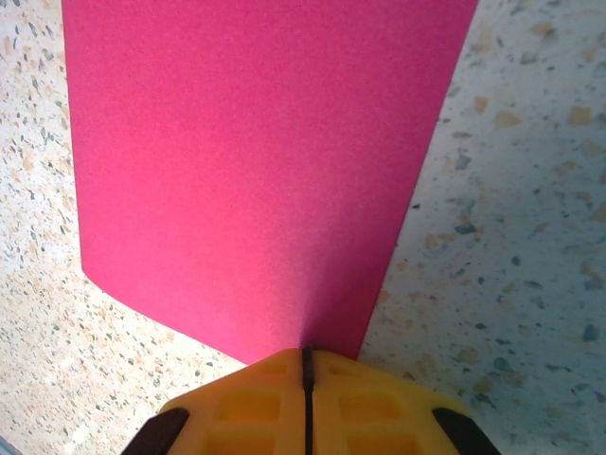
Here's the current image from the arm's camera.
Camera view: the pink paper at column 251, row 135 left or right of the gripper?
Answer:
left
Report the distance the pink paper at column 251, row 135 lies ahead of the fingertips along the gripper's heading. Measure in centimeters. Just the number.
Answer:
1.1
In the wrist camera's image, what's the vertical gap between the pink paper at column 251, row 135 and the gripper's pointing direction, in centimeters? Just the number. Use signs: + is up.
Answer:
5.6
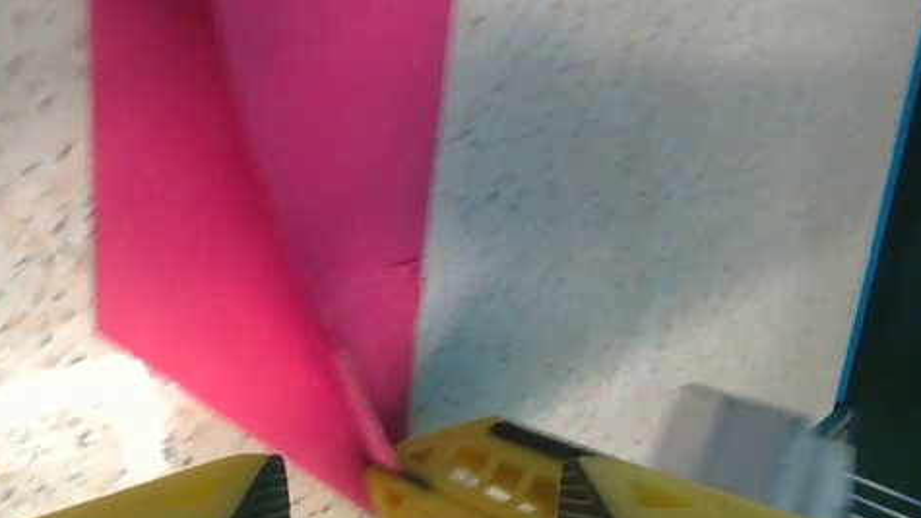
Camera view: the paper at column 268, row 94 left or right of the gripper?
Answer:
left
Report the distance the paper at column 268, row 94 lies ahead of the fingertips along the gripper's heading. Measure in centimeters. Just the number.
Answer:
9.6
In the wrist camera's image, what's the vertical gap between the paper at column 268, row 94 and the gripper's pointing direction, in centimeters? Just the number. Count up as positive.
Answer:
2.0
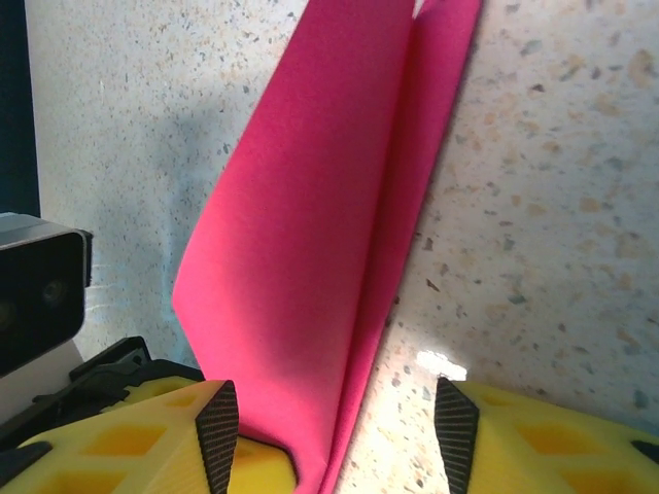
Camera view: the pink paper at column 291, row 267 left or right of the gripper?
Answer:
left
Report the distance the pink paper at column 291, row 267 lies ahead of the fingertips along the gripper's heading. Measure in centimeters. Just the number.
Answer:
1.9
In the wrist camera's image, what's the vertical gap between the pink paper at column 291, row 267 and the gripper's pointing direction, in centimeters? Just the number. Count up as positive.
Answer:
2.5
